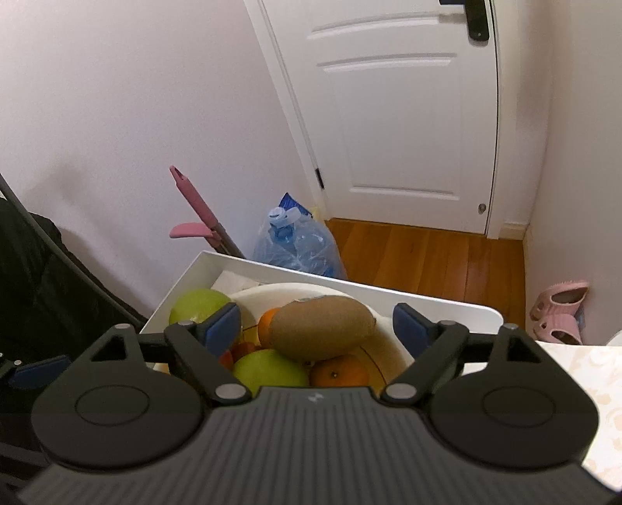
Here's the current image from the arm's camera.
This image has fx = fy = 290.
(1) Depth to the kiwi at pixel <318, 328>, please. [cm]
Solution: 15.5 centimetres
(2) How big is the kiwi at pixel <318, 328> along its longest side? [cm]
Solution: 6.3 centimetres
